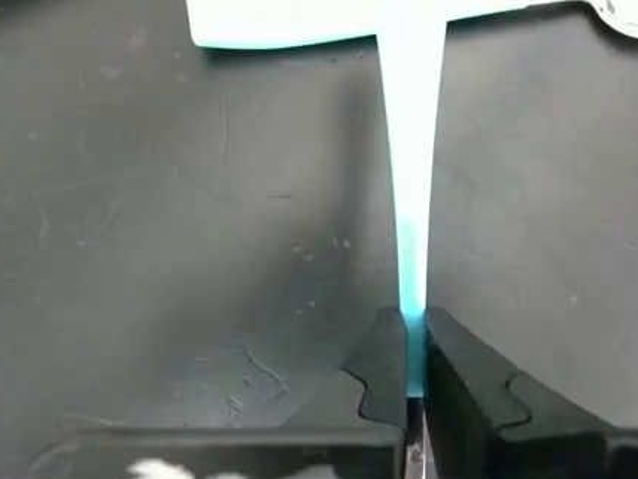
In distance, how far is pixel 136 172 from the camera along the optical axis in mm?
166

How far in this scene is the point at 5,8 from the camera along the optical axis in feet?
0.543

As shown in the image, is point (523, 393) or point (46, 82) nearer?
point (523, 393)

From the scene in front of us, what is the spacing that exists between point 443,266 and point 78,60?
142mm

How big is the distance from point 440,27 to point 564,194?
0.075 metres

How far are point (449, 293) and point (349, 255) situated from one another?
1.52 inches

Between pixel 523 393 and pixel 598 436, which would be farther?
pixel 523 393

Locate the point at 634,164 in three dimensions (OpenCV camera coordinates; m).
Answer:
(0.120, -0.028, 0.169)

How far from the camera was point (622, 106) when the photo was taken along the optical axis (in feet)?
0.554

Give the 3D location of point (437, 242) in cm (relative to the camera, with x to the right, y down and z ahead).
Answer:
(4.3, 0.1, 16.7)

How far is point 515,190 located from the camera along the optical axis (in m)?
0.168

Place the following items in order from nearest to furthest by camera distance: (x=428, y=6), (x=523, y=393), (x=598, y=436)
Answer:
(x=598, y=436)
(x=523, y=393)
(x=428, y=6)

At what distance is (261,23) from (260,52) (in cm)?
1.3

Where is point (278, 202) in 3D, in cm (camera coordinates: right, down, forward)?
(-1.4, -1.3, 16.7)

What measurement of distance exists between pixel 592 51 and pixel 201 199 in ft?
0.501

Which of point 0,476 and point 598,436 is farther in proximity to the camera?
point 0,476

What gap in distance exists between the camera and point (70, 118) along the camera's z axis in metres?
0.166

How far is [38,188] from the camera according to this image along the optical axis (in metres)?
0.165

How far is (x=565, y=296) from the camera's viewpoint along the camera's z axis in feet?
0.552

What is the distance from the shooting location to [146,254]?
166 millimetres

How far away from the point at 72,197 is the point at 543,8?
0.588ft

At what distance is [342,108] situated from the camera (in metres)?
0.167

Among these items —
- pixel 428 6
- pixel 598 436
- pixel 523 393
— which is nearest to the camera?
pixel 598 436
